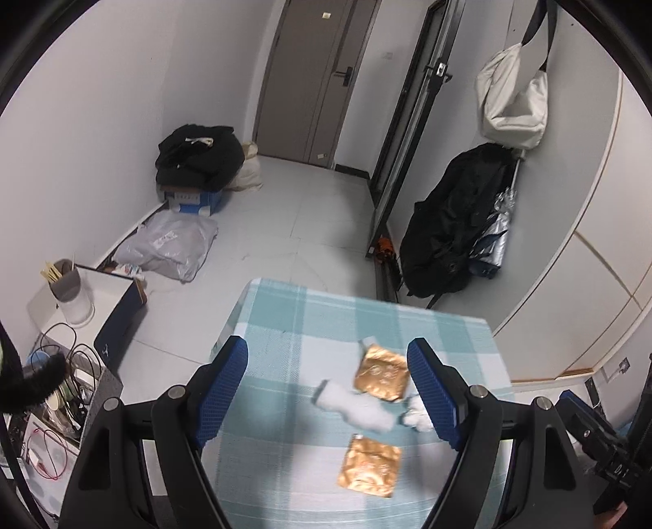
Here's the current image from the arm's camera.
* **camera depth of the grey door located at (x=314, y=77) (cm):** 175.7
* **foreground pick, the blue box located at (x=196, y=200) vs point (x=252, y=180):** blue box located at (x=196, y=200)
* **the black coat located at (x=452, y=228) z-depth (cm):** 53.4
* **measured distance the black coat located at (x=452, y=228) to the grey door located at (x=314, y=77) (cm):** 214.2
* **farther from camera (point (x=339, y=421) vs point (x=513, y=253)):** point (x=513, y=253)
